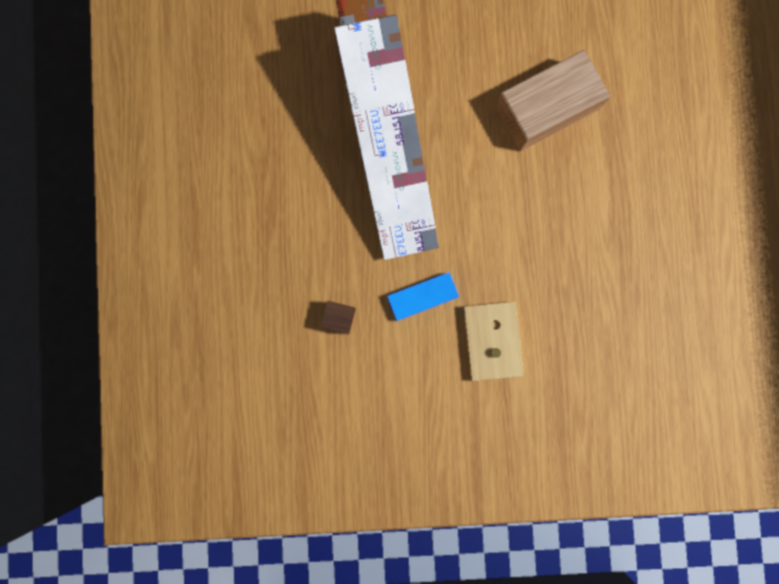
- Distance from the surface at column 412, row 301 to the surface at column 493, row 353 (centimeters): 9.1
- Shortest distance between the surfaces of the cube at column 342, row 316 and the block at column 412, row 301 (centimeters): 3.3
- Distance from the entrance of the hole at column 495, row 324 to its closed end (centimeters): 0.7
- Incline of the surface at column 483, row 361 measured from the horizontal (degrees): 1
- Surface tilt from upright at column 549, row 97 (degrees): 90
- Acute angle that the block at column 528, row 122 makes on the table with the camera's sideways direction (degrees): 28
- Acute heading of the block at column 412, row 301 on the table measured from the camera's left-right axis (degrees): 21
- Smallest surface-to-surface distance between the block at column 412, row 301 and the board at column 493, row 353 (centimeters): 1.0
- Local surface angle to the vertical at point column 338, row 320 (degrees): 90
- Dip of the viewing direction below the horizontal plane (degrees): 86
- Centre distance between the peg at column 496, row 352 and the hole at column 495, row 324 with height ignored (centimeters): 2.6
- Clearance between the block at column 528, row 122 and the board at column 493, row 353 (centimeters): 14.8
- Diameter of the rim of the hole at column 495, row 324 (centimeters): 0.9
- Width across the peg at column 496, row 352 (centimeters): 0.9
